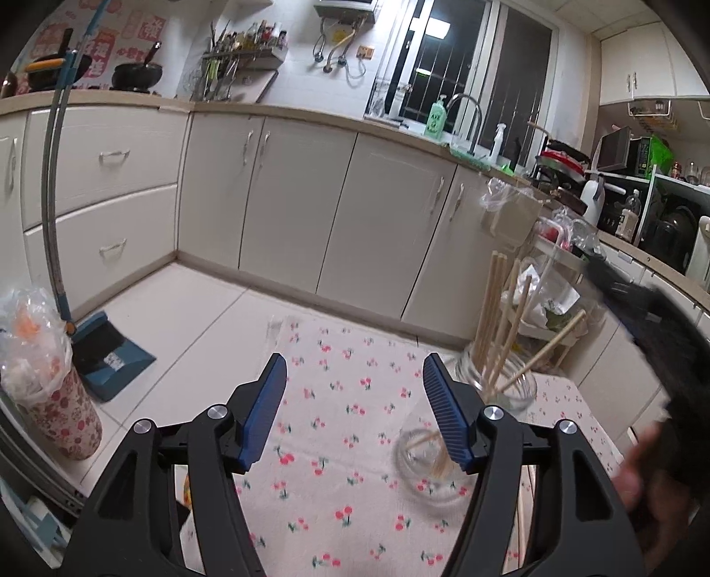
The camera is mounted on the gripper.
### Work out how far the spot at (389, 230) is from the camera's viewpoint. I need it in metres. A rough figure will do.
1.04 m

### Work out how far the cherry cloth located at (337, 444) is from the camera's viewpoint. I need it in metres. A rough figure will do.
0.22 m

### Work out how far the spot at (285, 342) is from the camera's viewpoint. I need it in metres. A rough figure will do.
0.33 m

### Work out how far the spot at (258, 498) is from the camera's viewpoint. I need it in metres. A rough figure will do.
0.15 m

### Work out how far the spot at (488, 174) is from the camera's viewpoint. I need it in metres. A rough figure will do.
0.89 m

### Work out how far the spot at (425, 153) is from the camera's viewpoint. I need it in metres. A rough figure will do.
0.90 m

